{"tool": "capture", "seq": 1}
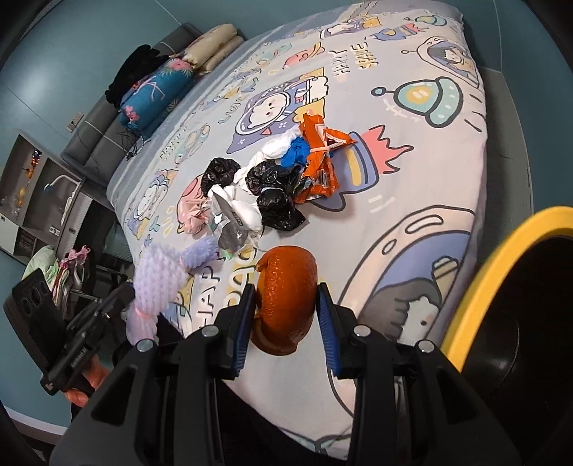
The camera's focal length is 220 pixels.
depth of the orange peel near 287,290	3.9in
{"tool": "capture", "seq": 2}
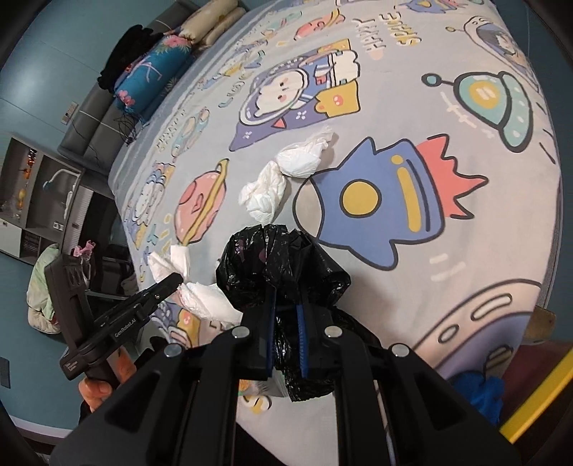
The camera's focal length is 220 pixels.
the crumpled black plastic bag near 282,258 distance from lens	4.2in
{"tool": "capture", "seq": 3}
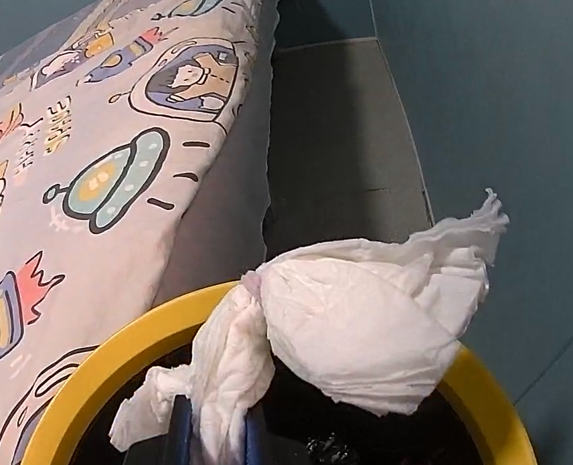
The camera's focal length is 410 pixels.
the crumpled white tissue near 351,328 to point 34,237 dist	17.4in
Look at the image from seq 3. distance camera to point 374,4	53.5in
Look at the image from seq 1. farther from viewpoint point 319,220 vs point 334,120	point 334,120
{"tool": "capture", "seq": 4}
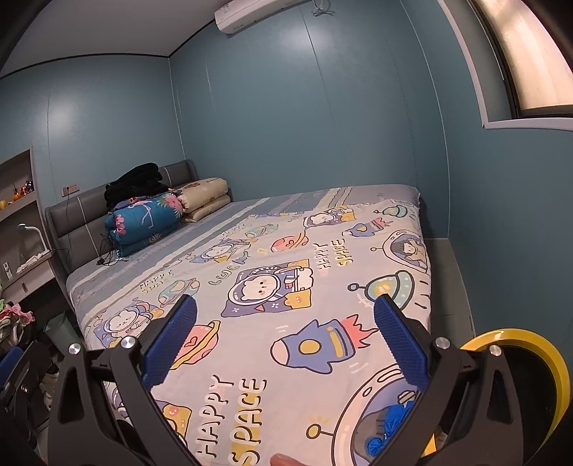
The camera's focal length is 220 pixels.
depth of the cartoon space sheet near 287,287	24.2in
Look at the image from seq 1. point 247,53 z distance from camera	40.0in
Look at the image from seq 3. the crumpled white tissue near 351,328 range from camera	3.9in
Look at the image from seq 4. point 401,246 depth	25.5in
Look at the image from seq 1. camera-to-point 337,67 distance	16.4in
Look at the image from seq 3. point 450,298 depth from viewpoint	3.9in
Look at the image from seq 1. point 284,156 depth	13.5in
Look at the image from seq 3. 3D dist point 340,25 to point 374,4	6.9in
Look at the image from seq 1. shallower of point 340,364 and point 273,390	point 340,364
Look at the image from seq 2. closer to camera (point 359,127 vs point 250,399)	point 250,399
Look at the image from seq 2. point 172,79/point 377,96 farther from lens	point 172,79
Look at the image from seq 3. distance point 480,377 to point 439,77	25.1in
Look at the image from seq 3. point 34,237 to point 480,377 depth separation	10.0in
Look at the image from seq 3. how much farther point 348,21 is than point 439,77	31.9in
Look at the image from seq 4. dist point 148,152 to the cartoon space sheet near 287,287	90.2in
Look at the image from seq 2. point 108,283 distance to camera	49.7in
